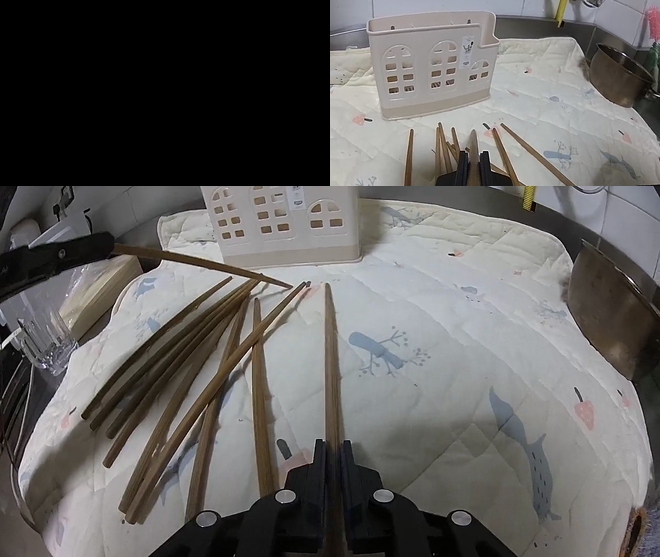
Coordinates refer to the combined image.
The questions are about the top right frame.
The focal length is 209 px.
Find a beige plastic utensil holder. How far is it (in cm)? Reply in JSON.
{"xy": [432, 65], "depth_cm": 27.2}
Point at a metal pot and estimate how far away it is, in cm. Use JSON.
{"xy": [618, 79], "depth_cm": 38.2}
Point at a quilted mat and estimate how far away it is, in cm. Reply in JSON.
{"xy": [540, 103], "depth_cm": 38.1}
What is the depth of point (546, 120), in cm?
34.5
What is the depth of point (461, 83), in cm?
31.8
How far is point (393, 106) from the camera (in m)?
0.291
